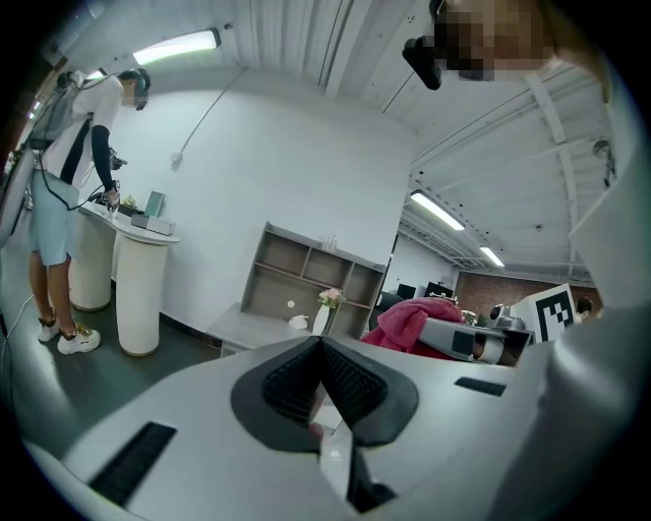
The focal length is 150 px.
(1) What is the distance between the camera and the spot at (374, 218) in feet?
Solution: 4.0 feet
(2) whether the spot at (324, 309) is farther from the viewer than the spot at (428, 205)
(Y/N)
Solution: N
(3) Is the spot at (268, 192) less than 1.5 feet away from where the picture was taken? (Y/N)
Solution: N
